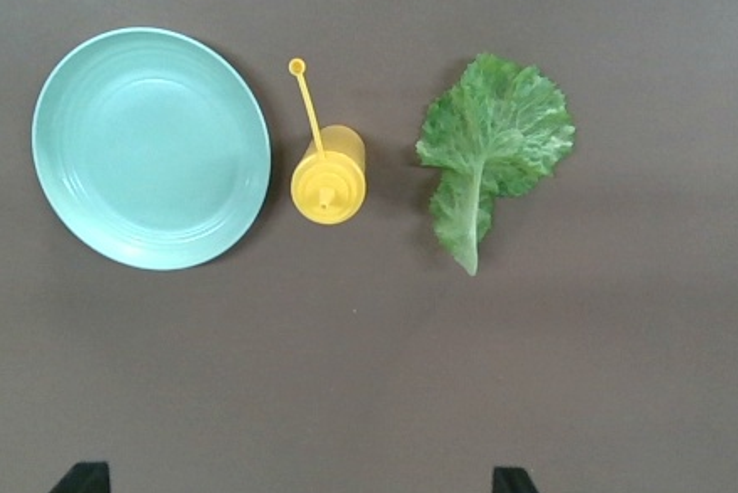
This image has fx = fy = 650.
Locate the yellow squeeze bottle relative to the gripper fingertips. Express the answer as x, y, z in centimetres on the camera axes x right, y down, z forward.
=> (-0.2, -10.3, 24.1)
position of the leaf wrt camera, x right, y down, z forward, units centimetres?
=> (11.9, -8.9, 52.1)
